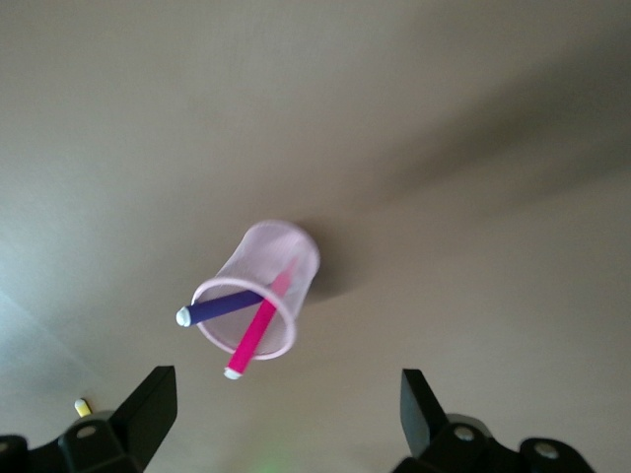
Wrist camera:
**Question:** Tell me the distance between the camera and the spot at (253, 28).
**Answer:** 279 millimetres

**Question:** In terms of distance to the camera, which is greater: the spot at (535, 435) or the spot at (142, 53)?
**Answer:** the spot at (535, 435)

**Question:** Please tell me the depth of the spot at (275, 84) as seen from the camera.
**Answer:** 297 millimetres

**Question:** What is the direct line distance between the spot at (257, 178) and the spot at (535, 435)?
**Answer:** 430 millimetres

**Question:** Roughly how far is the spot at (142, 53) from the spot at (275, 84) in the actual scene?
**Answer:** 115 millimetres

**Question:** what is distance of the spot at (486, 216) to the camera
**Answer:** 314 millimetres

